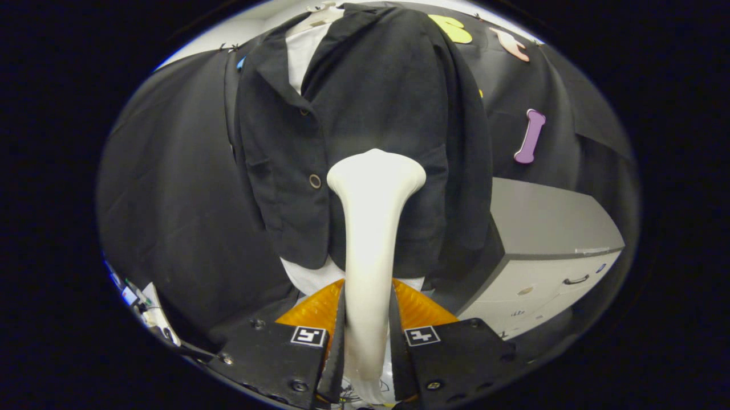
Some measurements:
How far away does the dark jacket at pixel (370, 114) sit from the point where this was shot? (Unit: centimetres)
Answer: 19.9 centimetres
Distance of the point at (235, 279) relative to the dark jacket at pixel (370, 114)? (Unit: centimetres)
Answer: 107.9 centimetres
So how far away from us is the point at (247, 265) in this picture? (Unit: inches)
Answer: 31.9 inches
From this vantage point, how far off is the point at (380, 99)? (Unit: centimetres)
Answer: 18.8 centimetres
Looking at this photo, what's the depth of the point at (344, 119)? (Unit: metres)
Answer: 0.211 metres
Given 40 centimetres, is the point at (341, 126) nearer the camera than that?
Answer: Yes
